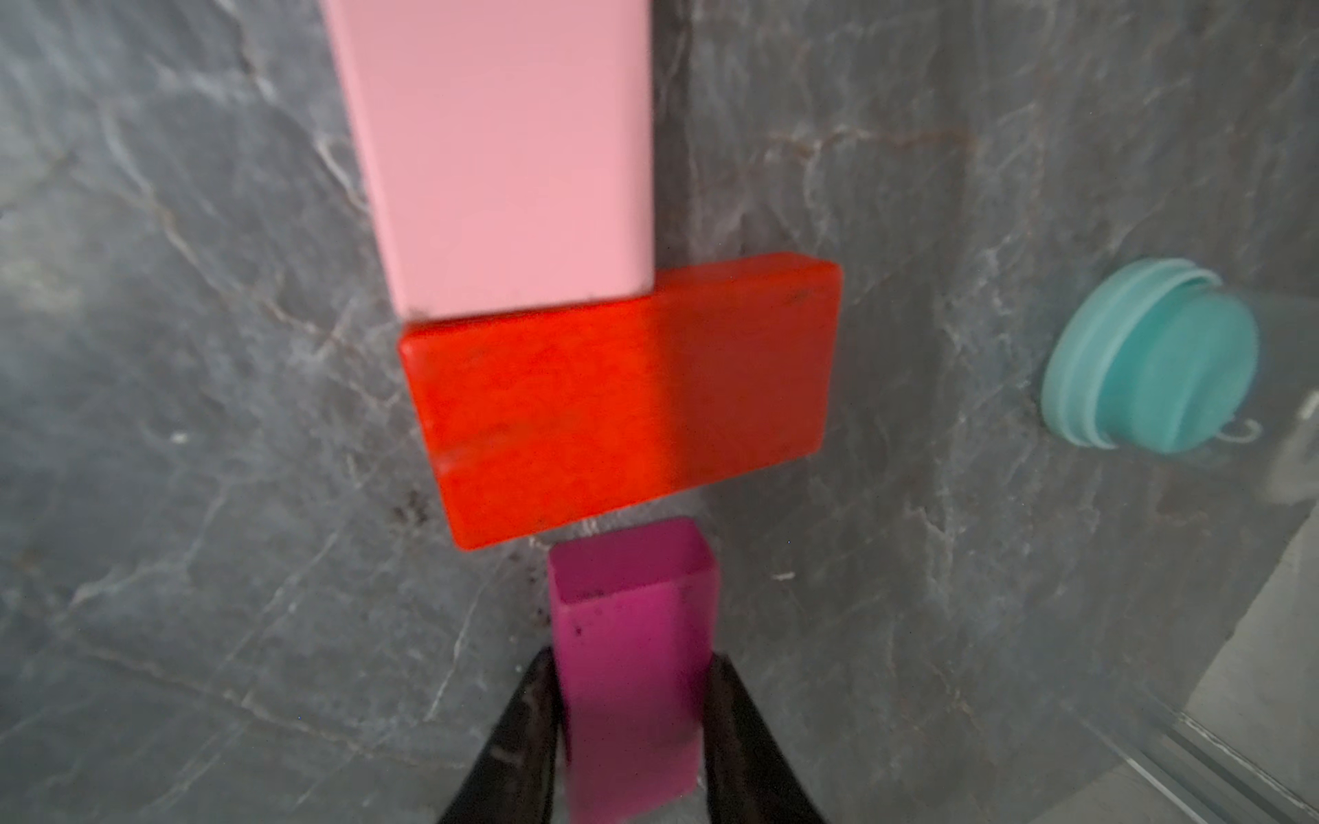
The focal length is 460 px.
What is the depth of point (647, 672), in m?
0.079
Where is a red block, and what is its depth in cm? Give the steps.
Location: (584, 410)
Opposite edges: (426, 442), (834, 334)
Apparent size = √((834 - 426)² + (442 - 334)²) = 422 px
Real size ≈ 5.7 cm
Distance = focal length × real size / apparent size = 460 × 5.7 / 422 = 6.2 cm
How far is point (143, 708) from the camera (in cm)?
7.0
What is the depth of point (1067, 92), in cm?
8.5
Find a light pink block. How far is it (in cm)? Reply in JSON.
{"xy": [497, 95], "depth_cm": 4.5}
